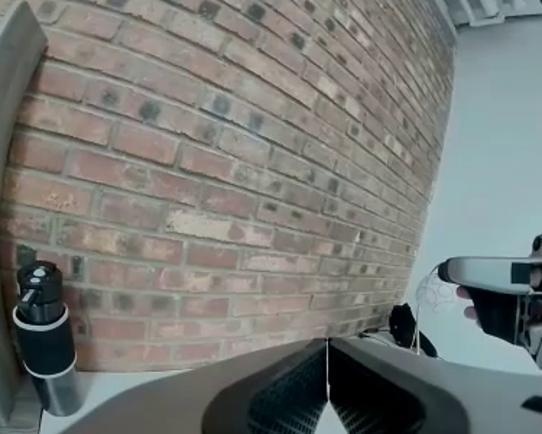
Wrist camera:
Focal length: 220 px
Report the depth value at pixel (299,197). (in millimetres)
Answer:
539 mm
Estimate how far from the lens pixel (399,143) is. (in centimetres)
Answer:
70.8 cm
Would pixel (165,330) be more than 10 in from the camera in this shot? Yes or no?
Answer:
yes
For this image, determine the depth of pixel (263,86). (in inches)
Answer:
17.6 in
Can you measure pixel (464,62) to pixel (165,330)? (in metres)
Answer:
1.850 m
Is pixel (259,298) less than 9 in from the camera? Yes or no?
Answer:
no
